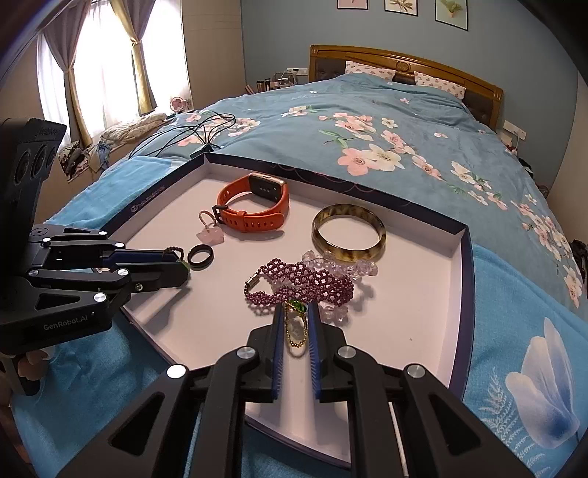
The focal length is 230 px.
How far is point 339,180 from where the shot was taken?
19.2 centimetres

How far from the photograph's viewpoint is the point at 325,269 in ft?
0.474

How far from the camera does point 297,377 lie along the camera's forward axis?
11.3cm

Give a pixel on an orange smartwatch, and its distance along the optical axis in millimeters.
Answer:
(254, 217), 176 millimeters

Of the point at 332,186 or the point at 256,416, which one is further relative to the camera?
the point at 332,186

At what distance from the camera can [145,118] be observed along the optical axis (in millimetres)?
1498

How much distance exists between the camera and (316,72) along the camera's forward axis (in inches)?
65.25

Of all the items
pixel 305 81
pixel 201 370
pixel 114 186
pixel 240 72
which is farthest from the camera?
pixel 240 72

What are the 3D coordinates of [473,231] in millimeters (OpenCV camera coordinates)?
(296, -38, 289)

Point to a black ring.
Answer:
(200, 257)

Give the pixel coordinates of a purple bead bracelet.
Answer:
[305,285]

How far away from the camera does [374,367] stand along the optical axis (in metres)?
0.069

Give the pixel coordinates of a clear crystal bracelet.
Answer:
(353, 267)

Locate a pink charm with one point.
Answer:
(210, 235)

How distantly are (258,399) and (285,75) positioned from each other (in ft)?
8.820

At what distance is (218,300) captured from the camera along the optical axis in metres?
0.146

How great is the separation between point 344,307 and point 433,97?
5.757ft

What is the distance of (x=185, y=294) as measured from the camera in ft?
0.491

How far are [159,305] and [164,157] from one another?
643mm

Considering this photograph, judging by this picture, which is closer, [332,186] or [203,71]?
[332,186]

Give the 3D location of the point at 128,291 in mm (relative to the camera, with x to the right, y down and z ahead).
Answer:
(-97, 21, 103)

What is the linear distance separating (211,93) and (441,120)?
224.2cm

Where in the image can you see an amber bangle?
[348,234]
